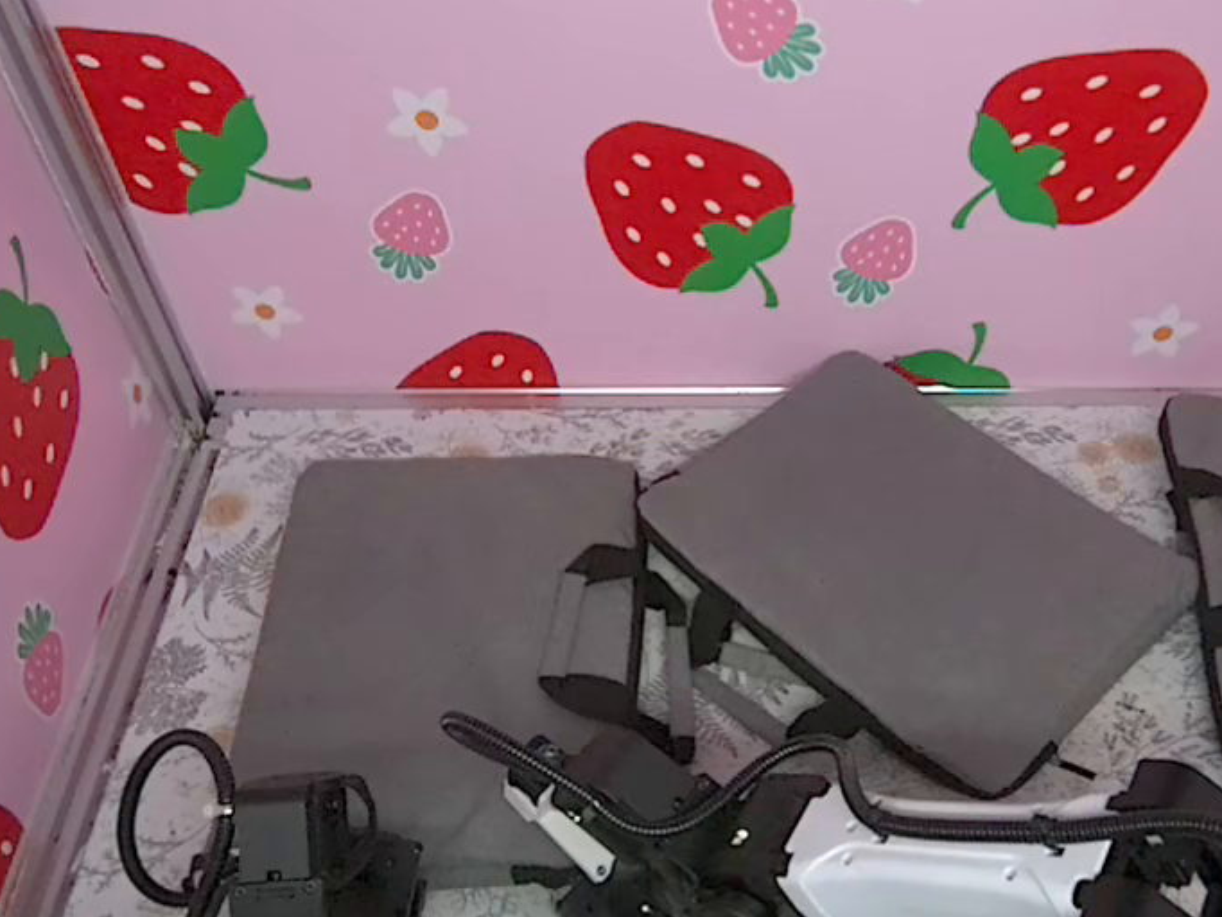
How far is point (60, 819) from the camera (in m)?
1.010
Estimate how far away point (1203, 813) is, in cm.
54.4
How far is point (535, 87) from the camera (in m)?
1.032
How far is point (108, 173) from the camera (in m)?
1.069
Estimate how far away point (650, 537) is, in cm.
109.2
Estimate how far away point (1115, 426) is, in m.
1.221
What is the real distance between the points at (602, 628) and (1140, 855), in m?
0.548
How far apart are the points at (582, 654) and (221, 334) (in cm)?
48.5
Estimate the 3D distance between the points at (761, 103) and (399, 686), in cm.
53.8
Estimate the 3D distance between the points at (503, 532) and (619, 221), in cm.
28.5
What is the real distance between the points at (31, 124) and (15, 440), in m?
0.243
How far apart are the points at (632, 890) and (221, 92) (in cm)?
70.1
